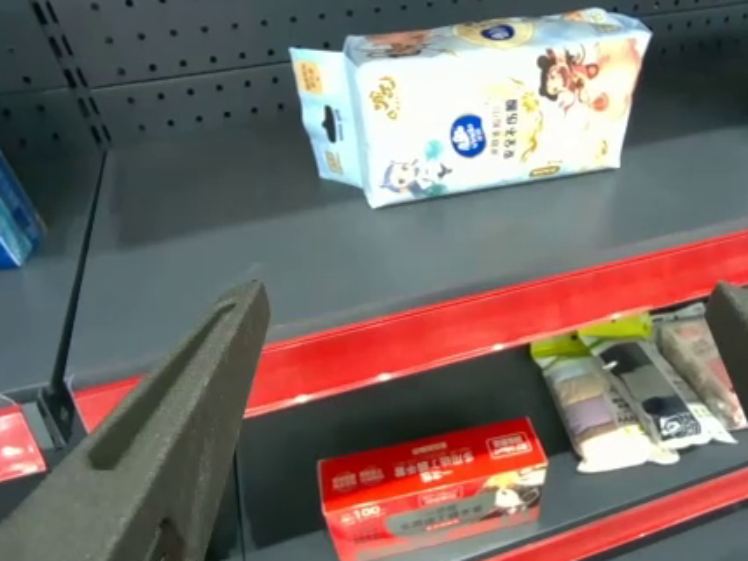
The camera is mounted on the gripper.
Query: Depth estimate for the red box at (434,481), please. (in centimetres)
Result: 57.4 centimetres
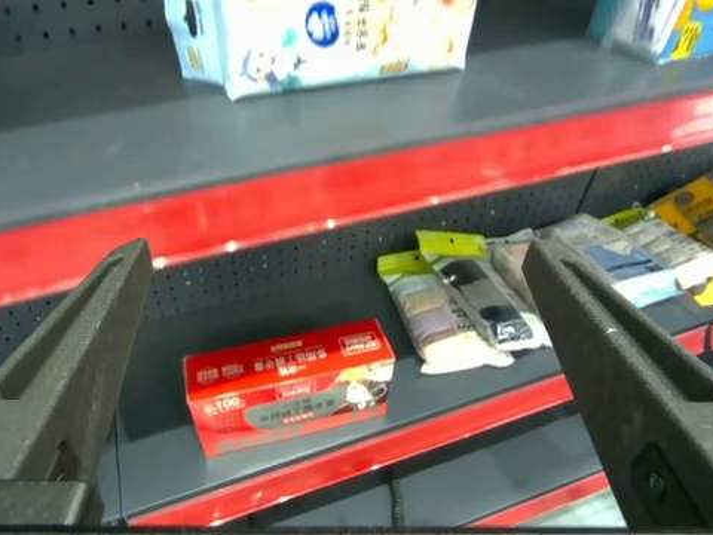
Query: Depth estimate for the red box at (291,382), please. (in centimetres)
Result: 52.4 centimetres
